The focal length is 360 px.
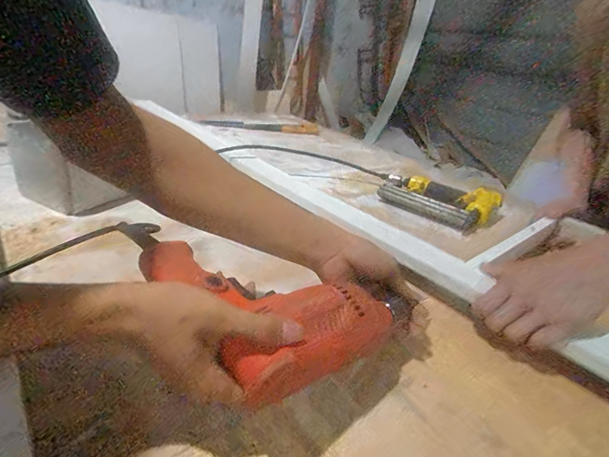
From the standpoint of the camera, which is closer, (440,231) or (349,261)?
(349,261)

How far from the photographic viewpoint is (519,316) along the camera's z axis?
1.337 feet

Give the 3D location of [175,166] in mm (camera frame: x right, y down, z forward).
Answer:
(-121, -58, 337)

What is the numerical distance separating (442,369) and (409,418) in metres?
0.081

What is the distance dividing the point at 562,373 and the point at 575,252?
17.59 inches

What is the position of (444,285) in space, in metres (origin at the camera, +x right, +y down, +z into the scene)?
(0.186, 0.076, 0.480)

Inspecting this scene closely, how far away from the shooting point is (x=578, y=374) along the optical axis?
0.377m

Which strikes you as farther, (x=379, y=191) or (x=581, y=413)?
(x=379, y=191)

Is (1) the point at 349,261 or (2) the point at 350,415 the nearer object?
(2) the point at 350,415

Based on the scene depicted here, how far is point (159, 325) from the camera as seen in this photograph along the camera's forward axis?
0.231 m

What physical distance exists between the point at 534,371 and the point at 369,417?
212 millimetres

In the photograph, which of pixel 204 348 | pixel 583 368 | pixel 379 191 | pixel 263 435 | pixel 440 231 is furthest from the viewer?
pixel 379 191

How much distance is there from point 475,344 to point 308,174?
62.5cm

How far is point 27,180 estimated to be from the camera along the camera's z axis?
58.0cm

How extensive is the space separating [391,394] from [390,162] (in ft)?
3.287

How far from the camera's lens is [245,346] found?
0.782 feet

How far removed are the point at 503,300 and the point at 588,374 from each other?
10.2cm

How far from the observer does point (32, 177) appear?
0.570 metres

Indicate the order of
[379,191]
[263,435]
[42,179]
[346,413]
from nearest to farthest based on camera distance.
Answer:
[263,435] < [346,413] < [42,179] < [379,191]

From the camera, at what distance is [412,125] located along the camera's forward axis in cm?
114.0

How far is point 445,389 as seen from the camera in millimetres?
362

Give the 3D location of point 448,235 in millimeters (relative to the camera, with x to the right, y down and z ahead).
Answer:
(284, 14, 709)

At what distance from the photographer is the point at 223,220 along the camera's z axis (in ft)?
1.163
